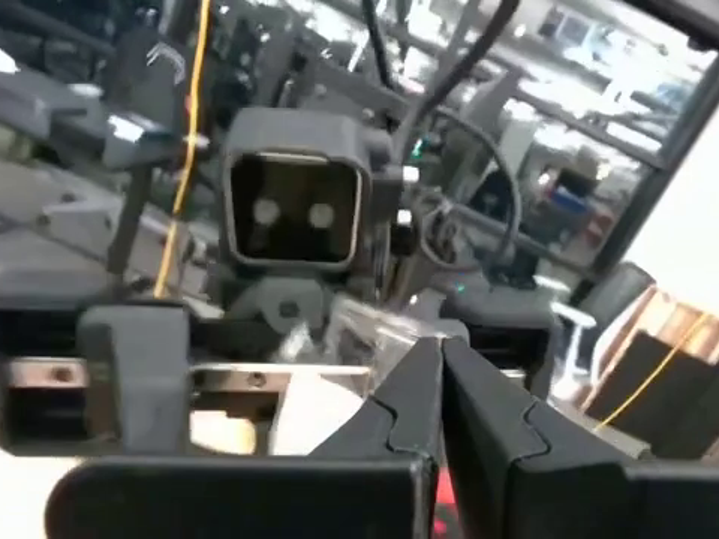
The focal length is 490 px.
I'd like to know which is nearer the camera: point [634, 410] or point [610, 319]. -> Point [610, 319]
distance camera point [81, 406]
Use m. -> 0.16 m
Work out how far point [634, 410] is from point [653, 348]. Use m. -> 0.44 m
